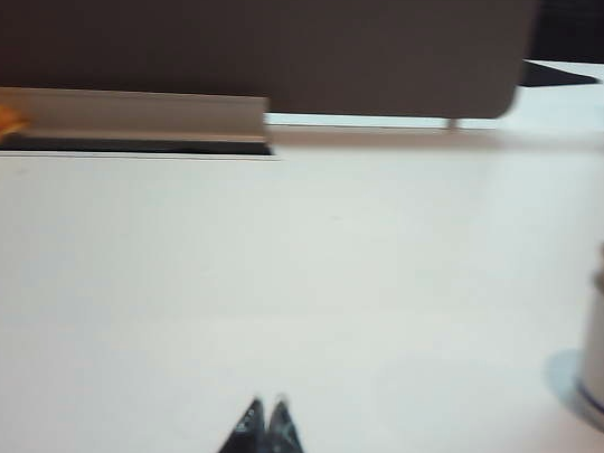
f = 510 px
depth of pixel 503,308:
40.7 centimetres
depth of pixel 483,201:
58.9 centimetres
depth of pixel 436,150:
74.5 centimetres
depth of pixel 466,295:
41.8 centimetres
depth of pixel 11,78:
70.1 centimetres
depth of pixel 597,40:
227.4 centimetres
